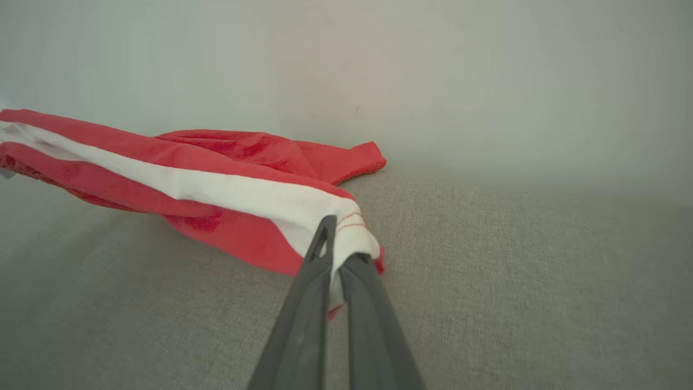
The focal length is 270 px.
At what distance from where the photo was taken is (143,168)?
176 mm

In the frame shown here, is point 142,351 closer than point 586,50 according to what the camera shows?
Yes

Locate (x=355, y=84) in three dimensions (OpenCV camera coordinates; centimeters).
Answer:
(1.4, -18.7, 38.0)

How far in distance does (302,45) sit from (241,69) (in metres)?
0.118

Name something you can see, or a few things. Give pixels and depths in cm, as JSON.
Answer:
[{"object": "garment", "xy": [163, 184], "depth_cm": 17.3}]

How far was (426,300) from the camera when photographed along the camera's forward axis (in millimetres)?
188

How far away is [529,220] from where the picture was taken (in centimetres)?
23.2

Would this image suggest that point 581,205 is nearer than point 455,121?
Yes

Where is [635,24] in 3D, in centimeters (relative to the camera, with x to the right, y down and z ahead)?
(28.6, -18.8, 24.0)

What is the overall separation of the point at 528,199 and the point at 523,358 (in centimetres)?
15.5

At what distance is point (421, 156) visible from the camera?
0.429 m

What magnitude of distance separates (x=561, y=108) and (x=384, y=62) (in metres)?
0.226

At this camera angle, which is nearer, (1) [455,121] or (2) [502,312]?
(2) [502,312]

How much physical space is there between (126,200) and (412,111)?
348 millimetres

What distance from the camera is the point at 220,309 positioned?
0.657 feet

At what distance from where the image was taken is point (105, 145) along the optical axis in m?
0.194

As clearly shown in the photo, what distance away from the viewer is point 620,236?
0.692 ft

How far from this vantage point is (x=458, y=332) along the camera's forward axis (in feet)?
0.560
